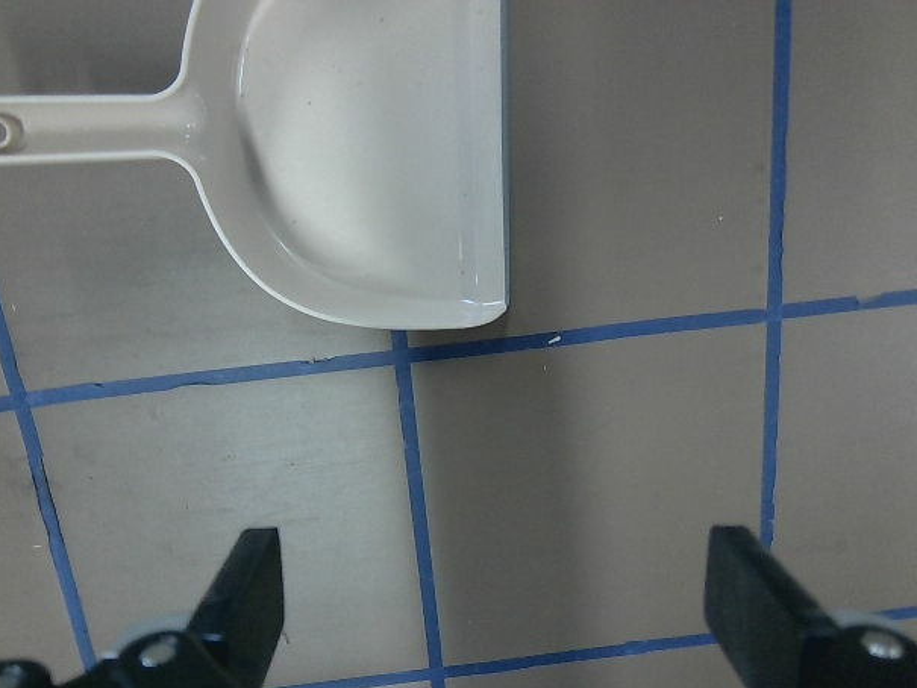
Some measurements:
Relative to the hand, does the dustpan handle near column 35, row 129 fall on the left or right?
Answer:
left
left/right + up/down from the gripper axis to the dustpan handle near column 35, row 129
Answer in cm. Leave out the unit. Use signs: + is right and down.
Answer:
[-21.0, -11.0]
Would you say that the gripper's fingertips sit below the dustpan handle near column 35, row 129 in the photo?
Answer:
yes
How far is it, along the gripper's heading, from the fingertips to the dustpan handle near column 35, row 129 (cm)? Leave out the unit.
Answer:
19.8
